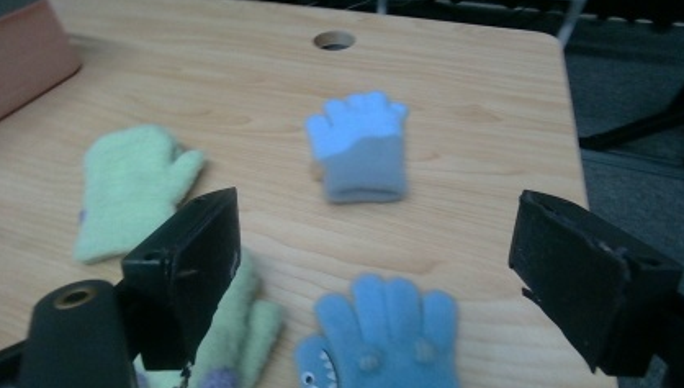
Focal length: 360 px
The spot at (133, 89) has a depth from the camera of 358 millimeters.
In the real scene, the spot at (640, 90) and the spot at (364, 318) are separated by 1729 millimeters, point to point.
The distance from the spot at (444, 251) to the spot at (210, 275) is 177 millimeters.
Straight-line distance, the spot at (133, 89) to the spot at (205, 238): 357 millimeters.
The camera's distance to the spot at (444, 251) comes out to 226 millimeters.
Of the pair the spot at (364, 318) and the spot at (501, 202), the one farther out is the spot at (501, 202).
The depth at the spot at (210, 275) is 78 millimeters.
